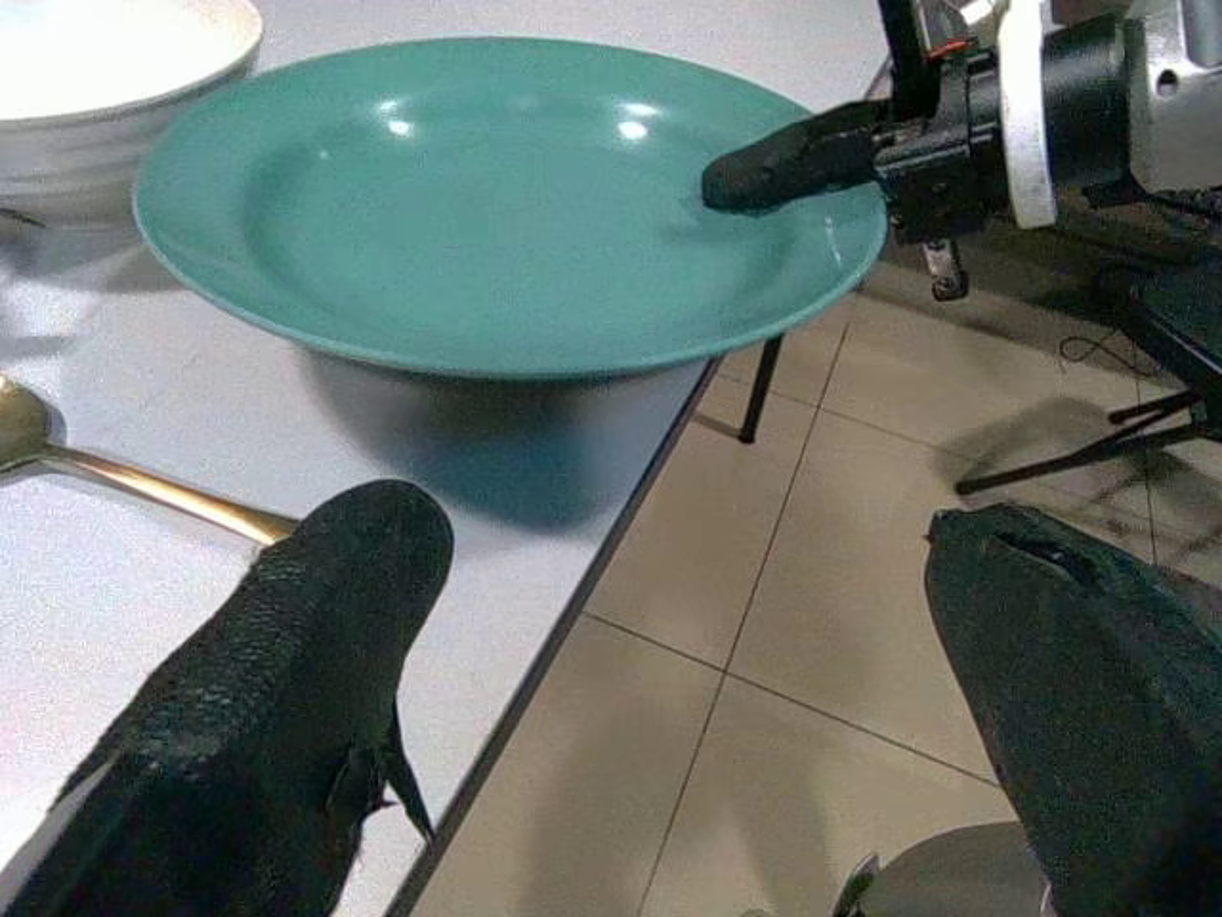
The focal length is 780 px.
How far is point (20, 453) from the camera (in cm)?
21.5
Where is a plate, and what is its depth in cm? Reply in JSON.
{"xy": [451, 205], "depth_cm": 28.2}
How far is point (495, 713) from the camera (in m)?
0.181
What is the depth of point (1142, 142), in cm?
20.9
